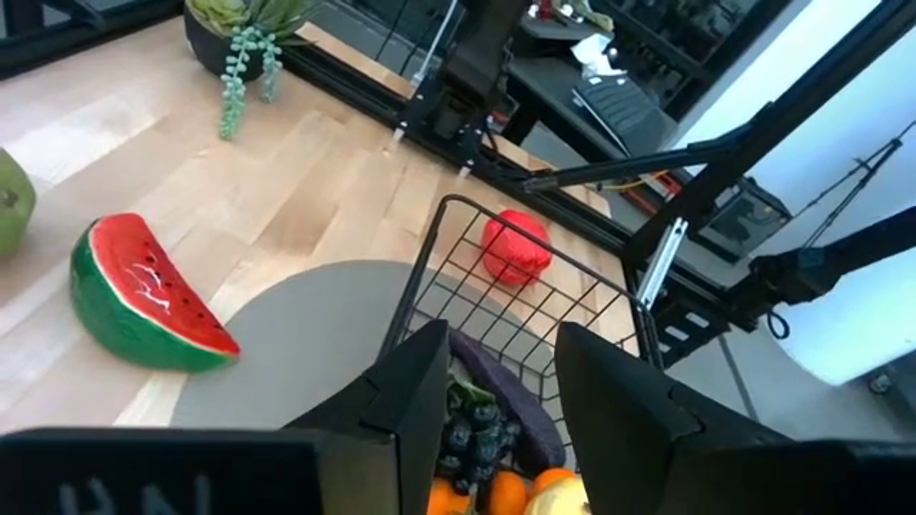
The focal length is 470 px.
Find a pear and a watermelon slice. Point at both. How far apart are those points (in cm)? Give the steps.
Pear: pixel (17, 192), depth ≈ 29.4 cm
Watermelon slice: pixel (145, 314), depth ≈ 29.4 cm
Gap in the image plane ≈ 11.3 cm
Depth gap = 29.4 - 29.4 = 0.0 cm
Distance = sqrt(gap in the image plane^2 + depth gap^2) = sqrt(11.3^2 + 0.0^2) = 11.3 cm
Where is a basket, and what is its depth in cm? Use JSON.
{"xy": [460, 301], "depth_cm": 50.8}
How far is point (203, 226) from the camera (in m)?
0.41
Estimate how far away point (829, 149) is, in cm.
338.1
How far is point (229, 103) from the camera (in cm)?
51.8
